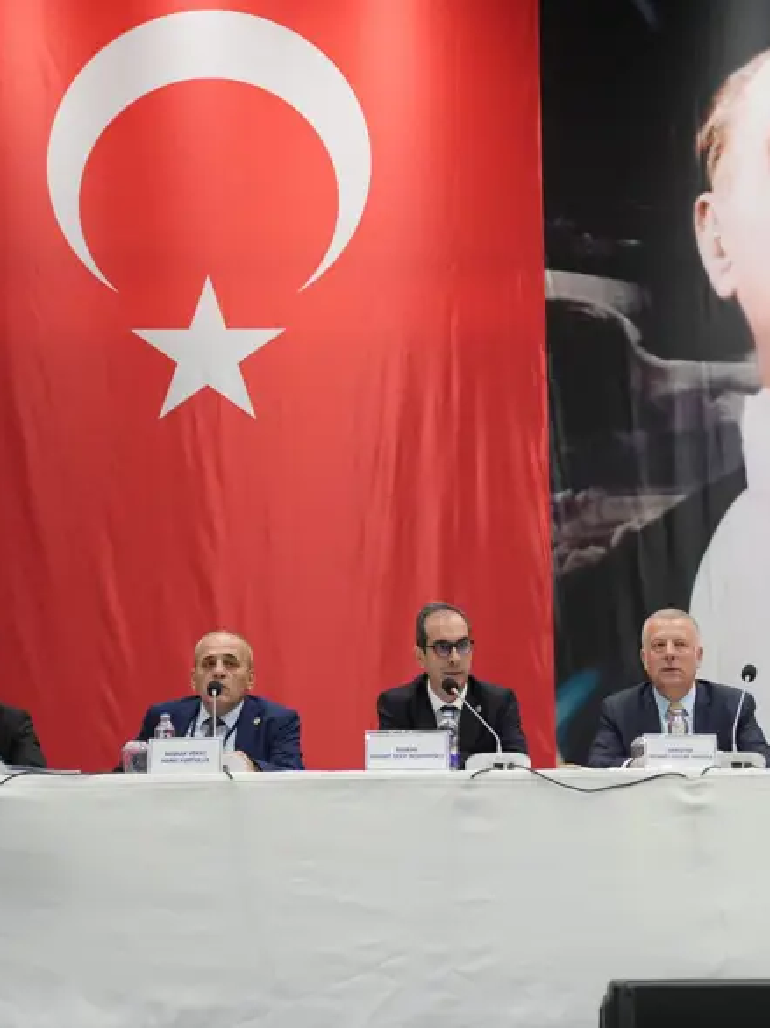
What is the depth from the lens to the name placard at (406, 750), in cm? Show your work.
Opposite edges: (364, 750), (448, 750)
Actual size across the view ≈ 23.8 cm
Size in pixels = 448 - 364 = 84 px
Focal length ≈ 2140 px
Depth = focal length × actual size / size in pixels = 2140 × 23.8 / 84 = 606.3 cm
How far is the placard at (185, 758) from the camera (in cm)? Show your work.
Opposite edges: (148, 755), (222, 755)
Actual size across the view ≈ 21.1 cm
Size in pixels = 222 - 148 = 74 px
Depth = focal length × actual size / size in pixels = 2140 × 21.1 / 74 = 610.2 cm
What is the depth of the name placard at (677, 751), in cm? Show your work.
Opposite edges: (642, 754), (718, 755)
Actual size across the view ≈ 21.7 cm
Size in pixels = √((718 - 642)² + (755 - 754)²) = 76 px
Depth = focal length × actual size / size in pixels = 2140 × 21.7 / 76 = 611.0 cm
